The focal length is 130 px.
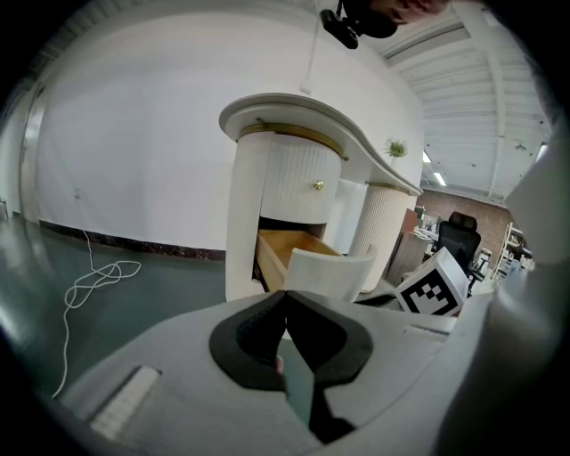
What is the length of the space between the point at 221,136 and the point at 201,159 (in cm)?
18.4

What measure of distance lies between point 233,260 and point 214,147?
27.15 inches

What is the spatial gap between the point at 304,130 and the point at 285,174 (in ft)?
0.419

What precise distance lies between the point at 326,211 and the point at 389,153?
89.7cm

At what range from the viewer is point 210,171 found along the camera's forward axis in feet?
2.387

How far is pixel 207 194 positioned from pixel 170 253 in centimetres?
51.5

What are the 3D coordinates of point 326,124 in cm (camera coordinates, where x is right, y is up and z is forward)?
(10.1, 23.9, 26.1)

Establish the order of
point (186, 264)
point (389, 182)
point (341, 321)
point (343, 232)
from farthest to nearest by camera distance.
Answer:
1. point (343, 232)
2. point (186, 264)
3. point (389, 182)
4. point (341, 321)

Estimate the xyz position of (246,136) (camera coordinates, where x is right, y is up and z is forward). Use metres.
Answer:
(-0.110, 0.270, 0.351)

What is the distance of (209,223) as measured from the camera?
2.679ft

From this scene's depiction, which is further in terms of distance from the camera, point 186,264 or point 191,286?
point 186,264

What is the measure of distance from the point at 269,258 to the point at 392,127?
1.769 metres

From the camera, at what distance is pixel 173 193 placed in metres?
0.695

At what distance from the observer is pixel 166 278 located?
60.8cm

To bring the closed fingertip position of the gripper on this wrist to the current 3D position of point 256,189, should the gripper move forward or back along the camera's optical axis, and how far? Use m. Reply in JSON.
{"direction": "forward", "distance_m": 0.244}

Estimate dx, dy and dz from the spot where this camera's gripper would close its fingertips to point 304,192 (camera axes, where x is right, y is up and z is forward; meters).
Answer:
(0.048, 0.145, 0.242)

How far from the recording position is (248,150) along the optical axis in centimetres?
34.5

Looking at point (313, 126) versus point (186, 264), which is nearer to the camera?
point (313, 126)

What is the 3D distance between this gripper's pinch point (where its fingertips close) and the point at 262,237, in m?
0.285

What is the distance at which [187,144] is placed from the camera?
636 millimetres

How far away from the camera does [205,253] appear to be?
858 millimetres

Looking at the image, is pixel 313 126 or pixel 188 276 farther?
pixel 188 276

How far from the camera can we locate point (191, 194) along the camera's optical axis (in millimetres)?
733

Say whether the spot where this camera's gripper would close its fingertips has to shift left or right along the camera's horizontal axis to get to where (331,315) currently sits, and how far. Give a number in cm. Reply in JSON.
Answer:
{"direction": "right", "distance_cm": 2.0}

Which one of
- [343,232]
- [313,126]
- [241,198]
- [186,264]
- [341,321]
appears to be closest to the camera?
[341,321]

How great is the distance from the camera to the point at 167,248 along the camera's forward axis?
77.1 cm

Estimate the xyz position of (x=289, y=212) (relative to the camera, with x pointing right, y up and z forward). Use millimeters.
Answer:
(16, 39, 363)
